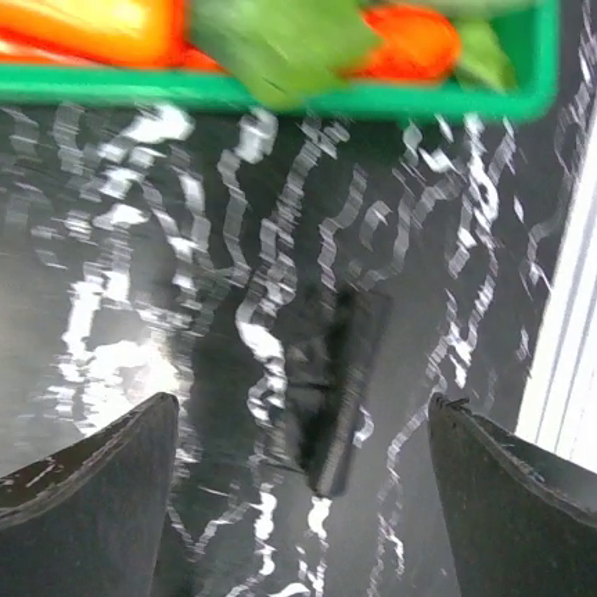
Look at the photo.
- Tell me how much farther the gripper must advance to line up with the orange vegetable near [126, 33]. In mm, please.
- 160 millimetres
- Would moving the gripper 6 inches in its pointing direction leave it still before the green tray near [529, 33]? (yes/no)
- yes
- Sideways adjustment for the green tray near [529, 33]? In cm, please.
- right by 11 centimetres
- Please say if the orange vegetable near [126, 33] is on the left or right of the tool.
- left
